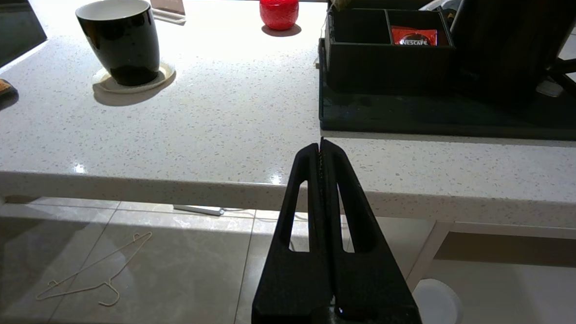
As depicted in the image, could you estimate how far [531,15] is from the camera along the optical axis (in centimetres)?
34.3

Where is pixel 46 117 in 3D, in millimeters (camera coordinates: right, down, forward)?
(-269, -49, 359)

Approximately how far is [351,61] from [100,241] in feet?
4.132

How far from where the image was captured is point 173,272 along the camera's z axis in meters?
1.176

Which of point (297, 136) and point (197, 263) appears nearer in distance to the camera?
point (297, 136)

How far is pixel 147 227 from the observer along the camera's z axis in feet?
4.288

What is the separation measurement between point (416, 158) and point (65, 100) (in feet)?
1.330

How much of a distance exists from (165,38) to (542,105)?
55.0cm

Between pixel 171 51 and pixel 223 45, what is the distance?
77 mm

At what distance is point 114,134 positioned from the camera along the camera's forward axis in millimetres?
341

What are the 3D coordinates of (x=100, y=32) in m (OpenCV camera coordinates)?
(-0.222, -0.154, 0.383)

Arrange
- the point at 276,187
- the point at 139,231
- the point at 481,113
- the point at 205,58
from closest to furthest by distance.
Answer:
1. the point at 276,187
2. the point at 481,113
3. the point at 205,58
4. the point at 139,231

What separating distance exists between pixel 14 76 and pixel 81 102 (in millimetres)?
123

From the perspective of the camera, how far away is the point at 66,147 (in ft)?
1.065

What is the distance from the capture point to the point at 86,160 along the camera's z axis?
313 millimetres

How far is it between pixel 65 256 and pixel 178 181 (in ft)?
3.992

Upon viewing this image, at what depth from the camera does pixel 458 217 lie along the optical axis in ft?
0.980

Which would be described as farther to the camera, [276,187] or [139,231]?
[139,231]

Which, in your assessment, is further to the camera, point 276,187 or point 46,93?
point 46,93

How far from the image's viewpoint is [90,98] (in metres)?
0.388

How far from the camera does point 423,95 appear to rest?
0.414 m

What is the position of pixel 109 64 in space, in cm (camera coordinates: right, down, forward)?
(-23.0, -12.6, 41.7)

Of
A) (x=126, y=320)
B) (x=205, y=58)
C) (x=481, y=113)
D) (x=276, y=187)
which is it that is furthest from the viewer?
(x=126, y=320)
